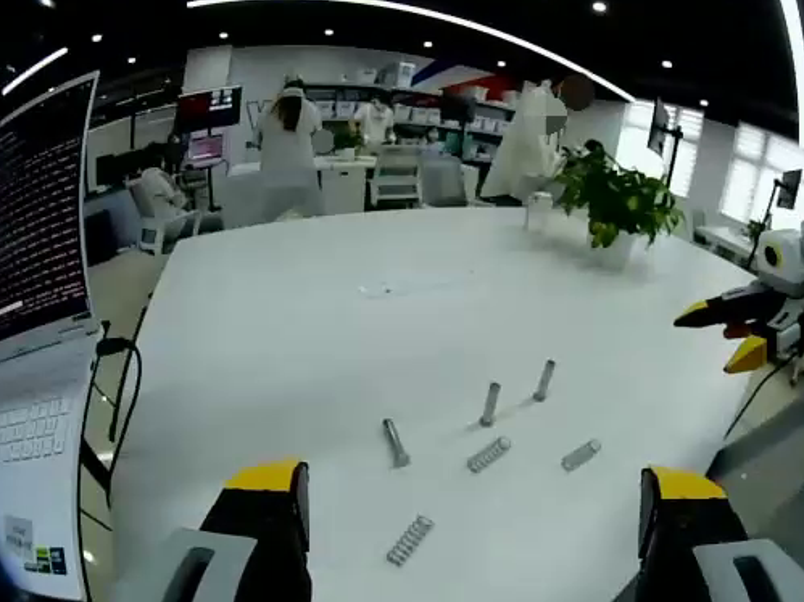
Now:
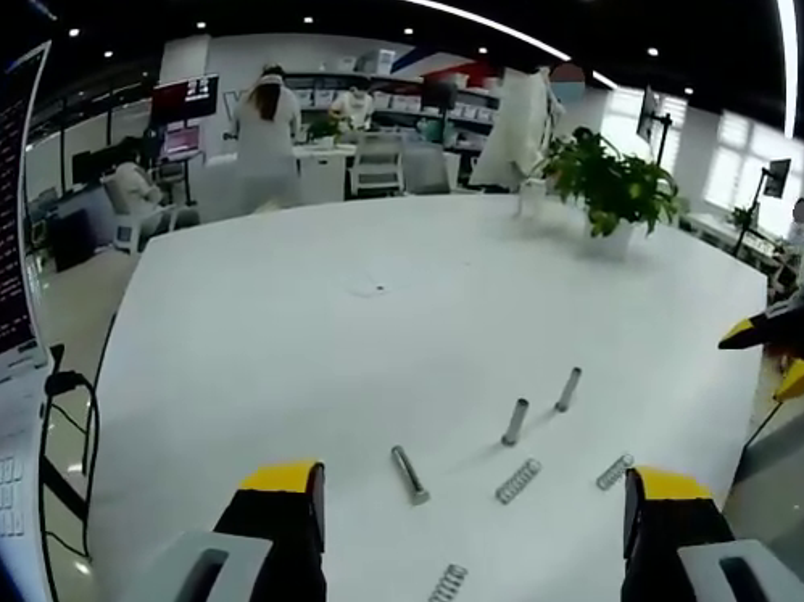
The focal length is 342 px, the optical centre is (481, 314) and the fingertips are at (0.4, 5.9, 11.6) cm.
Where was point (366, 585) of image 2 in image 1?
[345, 529]
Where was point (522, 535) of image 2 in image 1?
[488, 501]
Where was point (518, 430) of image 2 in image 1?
[492, 412]
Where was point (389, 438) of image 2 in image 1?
[380, 413]
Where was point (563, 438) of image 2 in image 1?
[536, 422]
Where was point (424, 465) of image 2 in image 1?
[409, 437]
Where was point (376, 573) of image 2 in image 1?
[355, 520]
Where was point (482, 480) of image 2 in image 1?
[457, 452]
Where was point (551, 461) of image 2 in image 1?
[523, 440]
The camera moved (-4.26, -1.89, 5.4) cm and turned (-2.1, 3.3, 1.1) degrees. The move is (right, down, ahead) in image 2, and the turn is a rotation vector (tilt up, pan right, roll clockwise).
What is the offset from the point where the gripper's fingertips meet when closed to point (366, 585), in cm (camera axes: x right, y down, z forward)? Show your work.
Match in image 1: (345, 529)
Lens distortion: too large to triangulate
Depth by eye ≈ 17.9 cm
Right of the camera ≈ -8.3 cm
Down from the camera ≈ 19.6 cm
Offset = (right, down, depth) − fingertips = (-8.3, 19.6, 17.9) − (0.4, 5.9, 11.6) = (-8.7, 13.7, 6.3) cm
Would the fingertips close on that exact spot? no
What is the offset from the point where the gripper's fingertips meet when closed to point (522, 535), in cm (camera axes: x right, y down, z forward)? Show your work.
Match in image 1: (488, 501)
Lens distortion: too large to triangulate
Depth by eye ≈ 23.8 cm
Right of the camera ≈ 3.4 cm
Down from the camera ≈ 18.2 cm
Offset = (right, down, depth) − fingertips = (3.4, 18.2, 23.8) − (0.4, 5.9, 11.6) = (3.0, 12.3, 12.2) cm
Would the fingertips close on that exact spot? no
